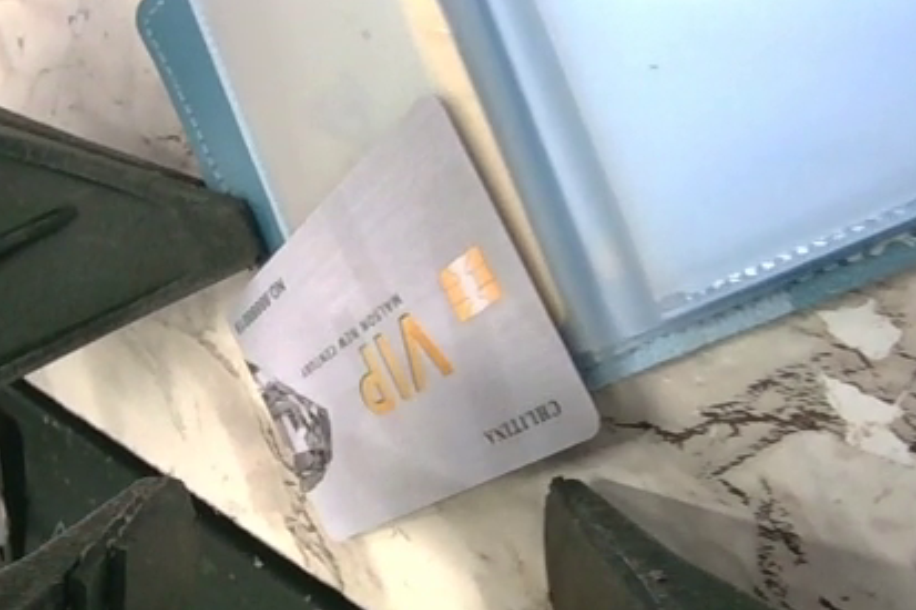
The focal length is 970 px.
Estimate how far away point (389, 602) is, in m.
0.195
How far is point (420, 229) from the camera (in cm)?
15.3
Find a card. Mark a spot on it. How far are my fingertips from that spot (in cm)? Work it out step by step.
Where the fingertips would meet: at (366, 503), depth ≈ 14.9 cm
Card: at (424, 391), depth ≈ 16.4 cm
Forward = object depth - fingertip depth = 16.4 - 14.9 = 1.5 cm
Right of the fingertips ≈ 0.9 cm
Down from the fingertips ≈ -1.7 cm
Distance = √(forward² + right² + down²) = √(1.5² + 0.9² + (-1.7)²) = 2.4 cm
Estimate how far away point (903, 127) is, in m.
0.098
